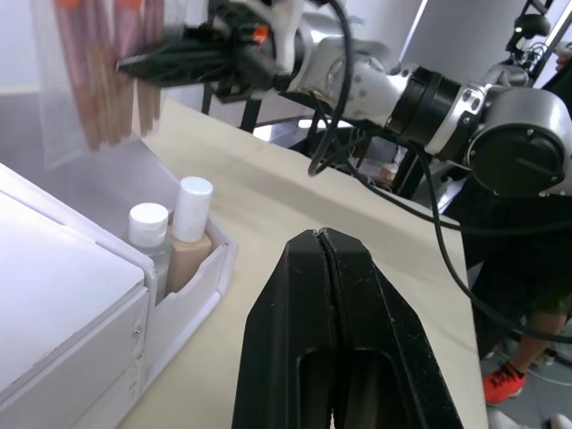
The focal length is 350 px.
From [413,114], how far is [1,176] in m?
0.28

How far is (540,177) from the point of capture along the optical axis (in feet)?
0.89

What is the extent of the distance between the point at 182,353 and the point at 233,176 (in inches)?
12.38

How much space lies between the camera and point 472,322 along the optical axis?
399mm

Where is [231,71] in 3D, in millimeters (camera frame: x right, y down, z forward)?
(-39, -102, 252)

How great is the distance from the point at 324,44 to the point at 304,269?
0.25 meters

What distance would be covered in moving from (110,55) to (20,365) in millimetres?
174

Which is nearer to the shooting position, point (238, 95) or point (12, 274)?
point (12, 274)

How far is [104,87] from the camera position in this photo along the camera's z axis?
0.22m

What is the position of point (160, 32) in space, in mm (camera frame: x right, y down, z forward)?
(-80, -114, 222)

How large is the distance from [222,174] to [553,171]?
0.40 metres

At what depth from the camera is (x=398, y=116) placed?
29.3cm

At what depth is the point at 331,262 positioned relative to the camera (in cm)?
7.4

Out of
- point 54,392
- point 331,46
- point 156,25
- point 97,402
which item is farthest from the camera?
point 331,46

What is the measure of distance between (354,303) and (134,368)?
0.18m

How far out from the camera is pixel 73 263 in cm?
15.6

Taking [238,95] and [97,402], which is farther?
[238,95]

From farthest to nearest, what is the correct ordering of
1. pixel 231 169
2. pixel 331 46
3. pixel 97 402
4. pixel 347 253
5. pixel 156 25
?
pixel 231 169
pixel 331 46
pixel 156 25
pixel 97 402
pixel 347 253

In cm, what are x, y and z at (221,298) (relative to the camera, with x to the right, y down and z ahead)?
(-5.8, 7.5, 31.3)

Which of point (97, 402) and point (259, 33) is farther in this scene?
point (259, 33)

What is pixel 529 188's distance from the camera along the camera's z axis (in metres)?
0.28

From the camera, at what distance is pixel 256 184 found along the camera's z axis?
535 millimetres

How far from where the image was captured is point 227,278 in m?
0.31
